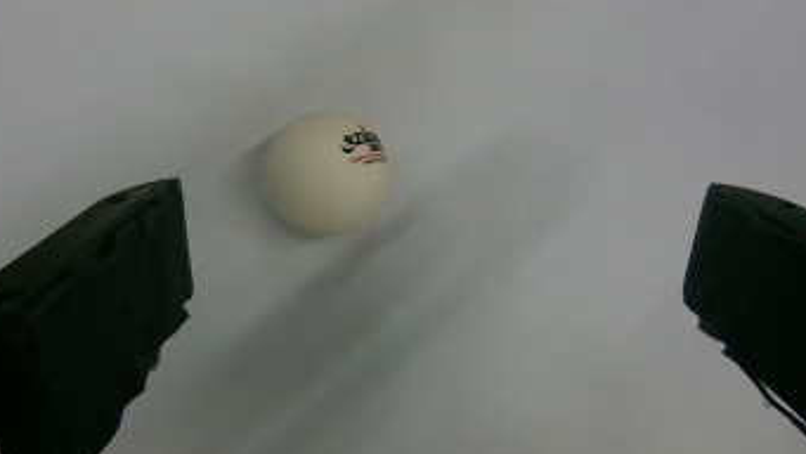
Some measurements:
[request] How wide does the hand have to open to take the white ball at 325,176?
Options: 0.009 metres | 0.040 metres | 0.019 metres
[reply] 0.040 metres
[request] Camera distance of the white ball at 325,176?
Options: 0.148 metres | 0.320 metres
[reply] 0.148 metres
